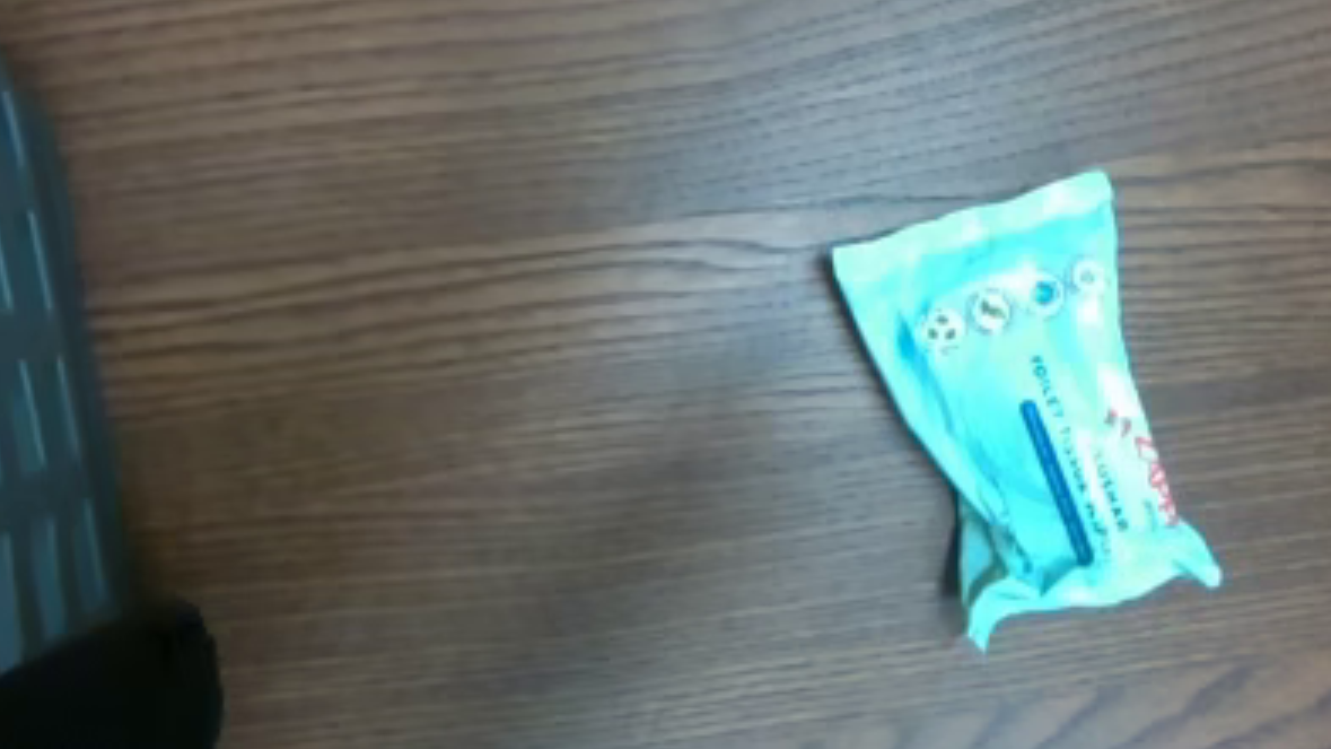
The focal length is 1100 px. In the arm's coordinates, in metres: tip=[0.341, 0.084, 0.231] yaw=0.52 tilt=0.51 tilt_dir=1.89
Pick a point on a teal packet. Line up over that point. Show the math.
Teal packet: pixel (980, 289)
Where the gripper would land: (687, 417)
Gap right in the picture ≈ 0.085 m
Gap up in the picture ≈ 0.040 m
Picture right, in the arm's axes = (cos(yaw), sin(yaw)) = (cos(0.52), sin(0.52)) = (0.868, 0.497)
Picture up, in the arm's axes = (-sin(yaw), cos(yaw)) = (-0.497, 0.868)
Move = gap right × picture right + gap up × picture up = 0.085 × (0.868, 0.497) + 0.040 × (-0.497, 0.868) = (0.054, 0.077) m
New position = tip + move = (0.341, 0.084) + (0.054, 0.077) = (0.395, 0.161) m
Distance to move = √(0.054² + 0.077²) = 0.094 m
Lined up to begin with (within 0.02 m)? 0.094 ≥ 0.02, so no
